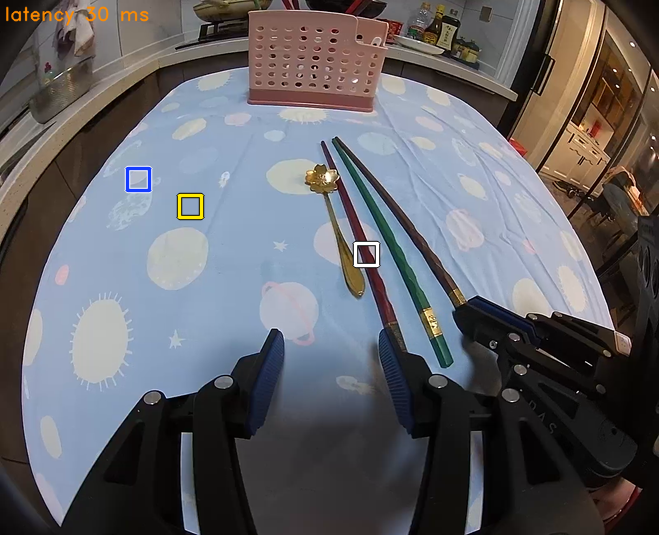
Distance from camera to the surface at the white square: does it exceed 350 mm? No
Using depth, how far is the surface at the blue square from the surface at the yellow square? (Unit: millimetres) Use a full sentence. Going straight from the surface at the blue square to the surface at the yellow square covers 92 mm.
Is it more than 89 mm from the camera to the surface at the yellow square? Yes
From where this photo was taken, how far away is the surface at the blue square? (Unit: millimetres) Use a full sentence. The surface at the blue square appears at a camera distance of 190 mm.
